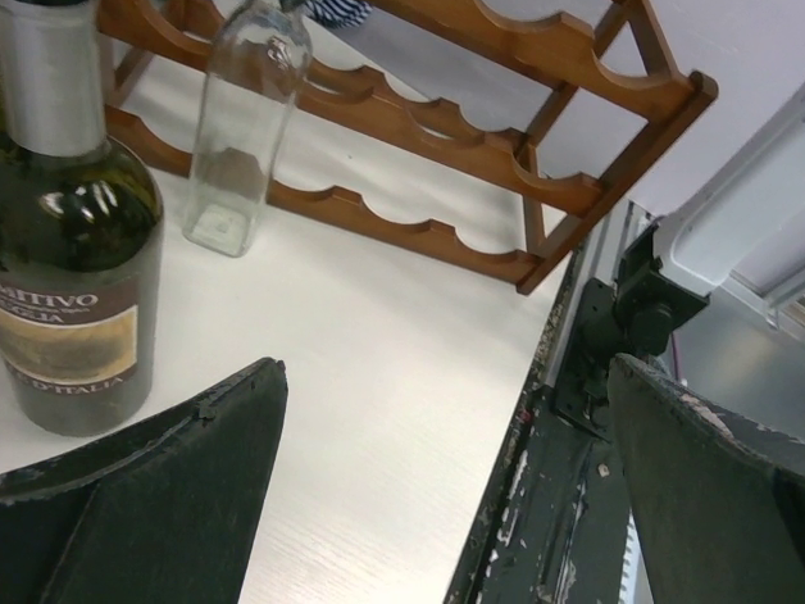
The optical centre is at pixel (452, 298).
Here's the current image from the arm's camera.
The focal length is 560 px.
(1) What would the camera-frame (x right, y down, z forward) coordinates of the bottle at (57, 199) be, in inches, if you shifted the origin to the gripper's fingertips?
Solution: (-5.7, -2.2, 2.1)
